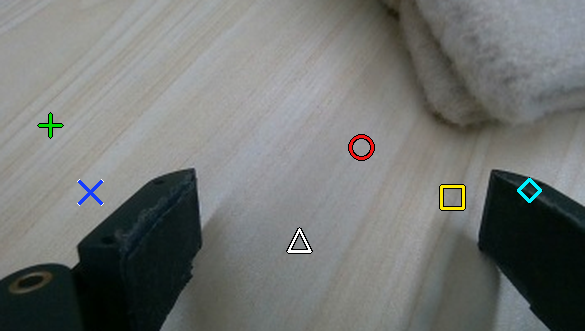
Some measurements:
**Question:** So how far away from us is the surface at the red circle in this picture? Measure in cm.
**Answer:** 11.8 cm

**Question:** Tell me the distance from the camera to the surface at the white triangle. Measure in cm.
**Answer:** 10.4 cm

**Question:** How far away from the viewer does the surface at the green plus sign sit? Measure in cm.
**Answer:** 12.6 cm

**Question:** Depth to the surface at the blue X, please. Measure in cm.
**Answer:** 11.4 cm

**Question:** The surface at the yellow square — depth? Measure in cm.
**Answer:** 10.9 cm

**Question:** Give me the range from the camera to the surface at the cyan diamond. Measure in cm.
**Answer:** 7.3 cm

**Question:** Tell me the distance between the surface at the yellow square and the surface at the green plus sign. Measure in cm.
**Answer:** 13.6 cm

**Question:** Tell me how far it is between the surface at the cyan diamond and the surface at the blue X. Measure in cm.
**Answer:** 12.0 cm

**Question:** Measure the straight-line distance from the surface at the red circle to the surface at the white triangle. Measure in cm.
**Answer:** 3.7 cm

